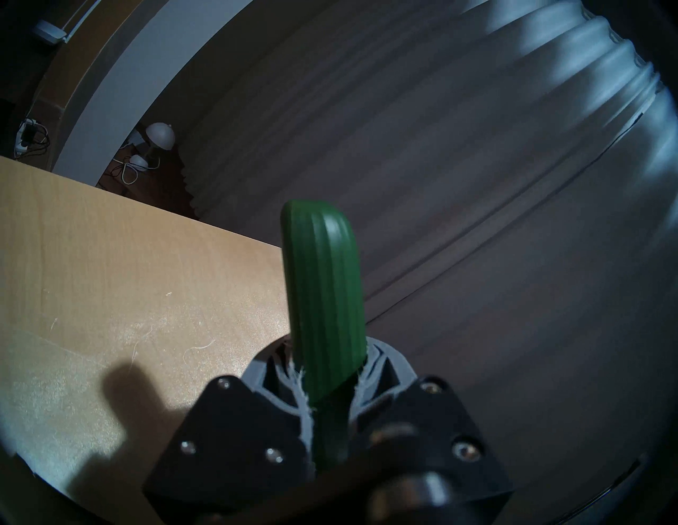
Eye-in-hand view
what depth is the point at <302, 446> at
[inches] A rough figure will do. Number only.
2
Estimate the distance between the camera and the point at <451, 100>. [inches] A rough figure will do. Number only.
41
What distance is the point at <454, 47> from the camera at? [inches] A rough figure will do. Number only.
42
What is the depth value of the point at <396, 416>? [inches] A rough figure will do. Number only.
3
How far does the point at <397, 190> lie from the point of view of this shot? [inches] A rough figure will do. Number only.
42
The point at <396, 416> is how far from the point at <451, 100>? [inches] A rough figure will do. Number only.
52
